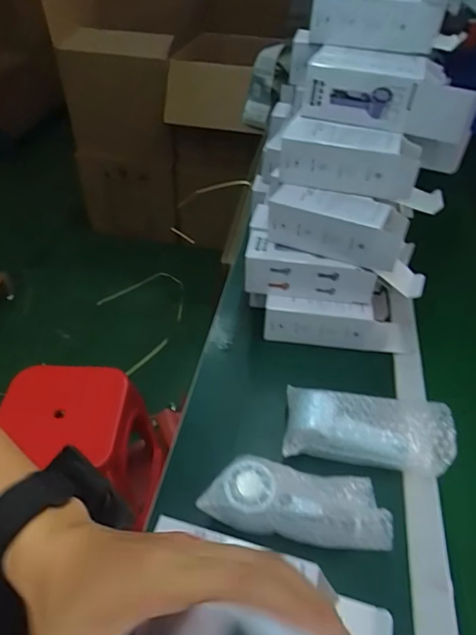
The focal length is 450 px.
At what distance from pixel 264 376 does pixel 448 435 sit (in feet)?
1.04

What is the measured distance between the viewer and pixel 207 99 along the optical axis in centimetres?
159.9

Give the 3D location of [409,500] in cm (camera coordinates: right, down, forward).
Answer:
(21.3, 22.8, 56.2)

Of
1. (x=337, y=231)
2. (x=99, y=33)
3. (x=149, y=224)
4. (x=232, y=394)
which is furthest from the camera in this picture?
(x=149, y=224)

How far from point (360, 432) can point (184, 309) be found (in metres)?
1.41

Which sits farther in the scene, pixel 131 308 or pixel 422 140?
pixel 131 308

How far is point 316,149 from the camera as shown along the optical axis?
630 mm

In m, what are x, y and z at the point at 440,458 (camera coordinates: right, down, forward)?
(0.240, 0.167, 0.536)

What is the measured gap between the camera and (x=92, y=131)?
1.83 meters

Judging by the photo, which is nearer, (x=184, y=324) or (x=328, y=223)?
(x=328, y=223)

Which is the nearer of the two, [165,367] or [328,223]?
[328,223]

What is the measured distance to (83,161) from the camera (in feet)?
6.50

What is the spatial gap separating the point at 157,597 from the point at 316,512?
31.2 centimetres

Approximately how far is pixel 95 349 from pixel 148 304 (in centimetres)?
28.5

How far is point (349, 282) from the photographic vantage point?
0.66 metres

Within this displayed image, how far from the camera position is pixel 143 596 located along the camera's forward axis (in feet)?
0.66

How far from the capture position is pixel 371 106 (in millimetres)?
641

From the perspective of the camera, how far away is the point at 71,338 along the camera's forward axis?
69.22 inches

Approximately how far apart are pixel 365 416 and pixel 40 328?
154.5 cm

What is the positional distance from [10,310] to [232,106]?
115.4 cm

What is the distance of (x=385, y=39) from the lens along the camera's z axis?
0.71m

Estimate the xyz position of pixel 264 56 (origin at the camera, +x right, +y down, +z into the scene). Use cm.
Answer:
(8.6, -85.7, 148.6)

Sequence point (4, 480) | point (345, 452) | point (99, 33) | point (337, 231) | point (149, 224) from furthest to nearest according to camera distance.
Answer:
1. point (149, 224)
2. point (99, 33)
3. point (337, 231)
4. point (345, 452)
5. point (4, 480)
